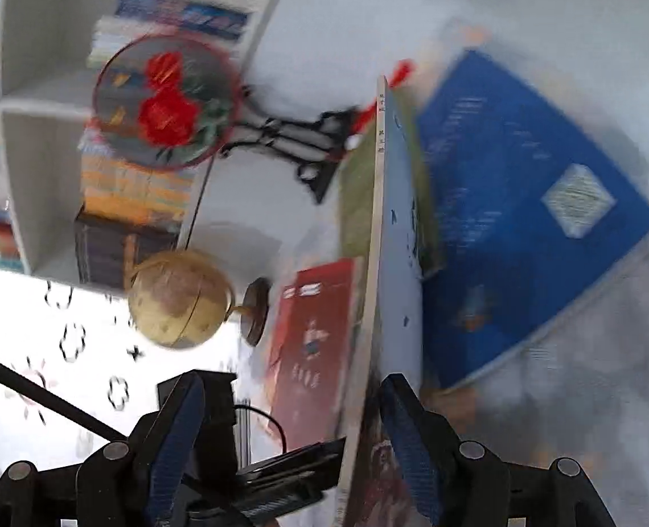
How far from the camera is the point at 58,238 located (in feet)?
2.448

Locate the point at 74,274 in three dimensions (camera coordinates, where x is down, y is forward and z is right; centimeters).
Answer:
(1.8, 72.7, -62.7)

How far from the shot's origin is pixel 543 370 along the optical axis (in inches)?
5.98

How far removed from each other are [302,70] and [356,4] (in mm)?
121

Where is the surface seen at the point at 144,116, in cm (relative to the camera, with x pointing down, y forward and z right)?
(-20.2, 39.9, -23.5)

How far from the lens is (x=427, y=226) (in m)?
0.260

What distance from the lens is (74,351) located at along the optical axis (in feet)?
5.073

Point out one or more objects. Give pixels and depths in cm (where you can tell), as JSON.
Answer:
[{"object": "white bookshelf", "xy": [16, 75]}, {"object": "black stand", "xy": [310, 140], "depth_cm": 48.2}, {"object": "blue book", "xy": [529, 212], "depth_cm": 17.3}, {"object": "small globe", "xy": [179, 309], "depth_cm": 53.9}]

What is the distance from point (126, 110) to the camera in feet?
1.268

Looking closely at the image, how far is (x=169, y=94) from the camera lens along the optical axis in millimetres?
388

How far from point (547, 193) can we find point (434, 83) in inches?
7.64

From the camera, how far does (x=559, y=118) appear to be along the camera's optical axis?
157mm

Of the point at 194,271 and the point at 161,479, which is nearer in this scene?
the point at 161,479

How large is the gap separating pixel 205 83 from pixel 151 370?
177.4 centimetres

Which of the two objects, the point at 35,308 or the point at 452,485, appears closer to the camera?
the point at 452,485

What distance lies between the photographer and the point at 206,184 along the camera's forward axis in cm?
55.4

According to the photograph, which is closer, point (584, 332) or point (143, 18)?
point (584, 332)

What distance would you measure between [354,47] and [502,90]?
0.268 metres
